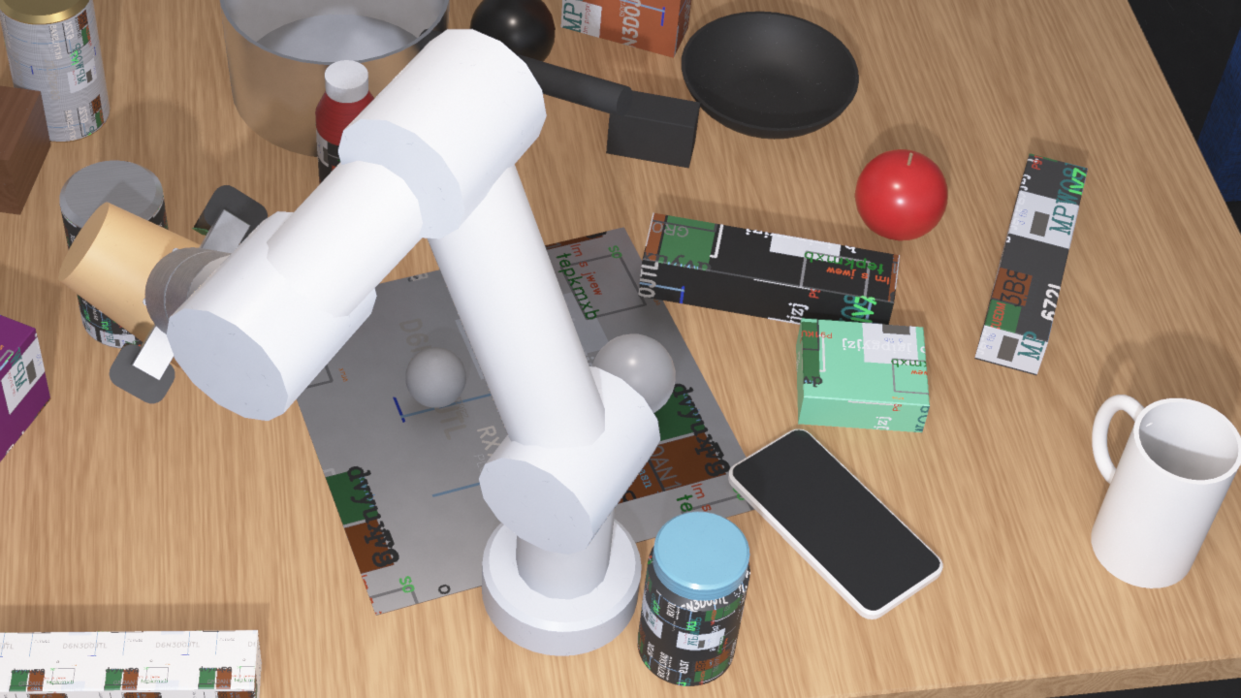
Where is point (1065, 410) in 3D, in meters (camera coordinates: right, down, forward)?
(0.310, 0.043, 1.445)

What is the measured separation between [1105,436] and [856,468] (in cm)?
16.5

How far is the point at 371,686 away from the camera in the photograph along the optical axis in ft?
4.140

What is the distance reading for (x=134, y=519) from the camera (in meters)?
1.331

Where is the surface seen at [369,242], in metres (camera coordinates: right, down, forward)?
(-0.127, -0.054, 1.056)

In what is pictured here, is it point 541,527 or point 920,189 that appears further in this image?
point 920,189

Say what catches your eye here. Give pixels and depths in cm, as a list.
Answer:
- ball [640, 366]: 137.3 cm

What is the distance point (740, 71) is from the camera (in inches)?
64.91

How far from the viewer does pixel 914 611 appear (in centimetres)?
132.6

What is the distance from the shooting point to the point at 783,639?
1.305m

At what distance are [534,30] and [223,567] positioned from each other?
50.7 cm

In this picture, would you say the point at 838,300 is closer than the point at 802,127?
Yes

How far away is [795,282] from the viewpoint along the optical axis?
1.452 meters

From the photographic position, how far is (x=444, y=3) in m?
1.538

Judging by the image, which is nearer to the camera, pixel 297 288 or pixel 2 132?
pixel 297 288

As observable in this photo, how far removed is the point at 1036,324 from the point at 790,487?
220mm

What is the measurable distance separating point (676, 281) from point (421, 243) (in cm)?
19.0

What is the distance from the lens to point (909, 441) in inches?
55.79
